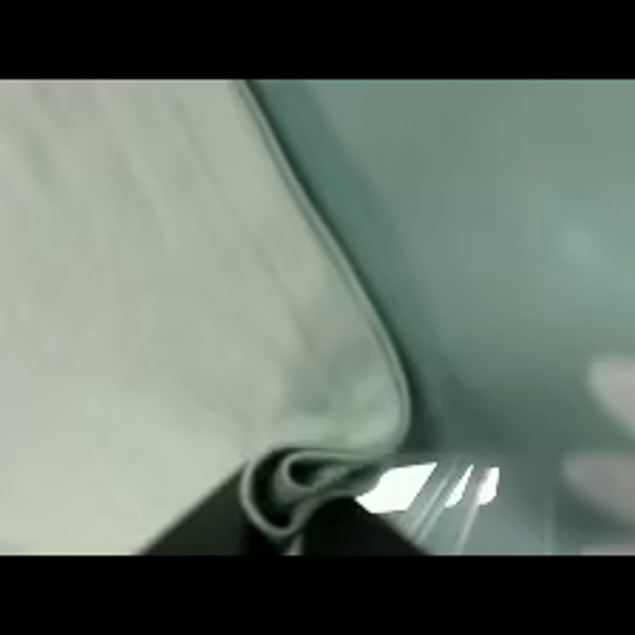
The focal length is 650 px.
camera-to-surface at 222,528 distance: 14.2 cm
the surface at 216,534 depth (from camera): 14.0 cm
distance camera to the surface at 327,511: 15.7 cm
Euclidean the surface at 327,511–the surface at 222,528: 2.8 cm
